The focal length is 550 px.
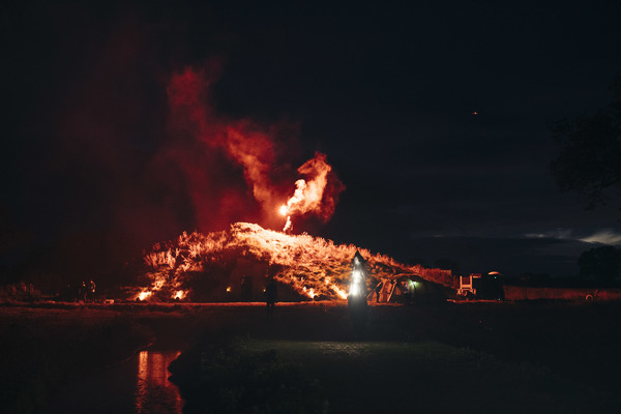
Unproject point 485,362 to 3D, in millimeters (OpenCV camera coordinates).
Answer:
(6140, 5451, 19422)

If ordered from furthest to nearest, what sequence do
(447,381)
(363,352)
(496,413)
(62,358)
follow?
(62,358) → (363,352) → (447,381) → (496,413)

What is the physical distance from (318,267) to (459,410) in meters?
48.6

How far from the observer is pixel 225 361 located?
73.9ft

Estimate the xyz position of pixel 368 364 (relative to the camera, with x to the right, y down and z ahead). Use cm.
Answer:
(206, 557, 1958)

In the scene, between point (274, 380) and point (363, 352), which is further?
point (363, 352)

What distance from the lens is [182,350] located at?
1256 inches

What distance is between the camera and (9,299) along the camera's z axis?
54094 mm

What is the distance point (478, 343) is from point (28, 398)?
2072 cm

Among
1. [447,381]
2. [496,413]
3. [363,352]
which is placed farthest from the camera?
[363,352]

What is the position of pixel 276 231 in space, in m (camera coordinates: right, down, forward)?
(-4.42, 3.20, 72.94)

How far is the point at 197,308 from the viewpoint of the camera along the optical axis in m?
44.9

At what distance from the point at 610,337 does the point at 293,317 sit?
18815mm

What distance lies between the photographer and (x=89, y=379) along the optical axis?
82.8 feet

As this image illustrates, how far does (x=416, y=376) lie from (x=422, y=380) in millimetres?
540

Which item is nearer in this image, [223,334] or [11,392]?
[11,392]

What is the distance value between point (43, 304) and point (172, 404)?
32.9 metres

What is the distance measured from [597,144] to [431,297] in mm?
18835

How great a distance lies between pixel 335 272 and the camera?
61.4 m

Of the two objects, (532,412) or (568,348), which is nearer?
(532,412)

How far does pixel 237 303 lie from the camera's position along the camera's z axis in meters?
49.8

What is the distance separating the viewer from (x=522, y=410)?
14.0 m

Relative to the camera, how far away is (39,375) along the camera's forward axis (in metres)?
22.4
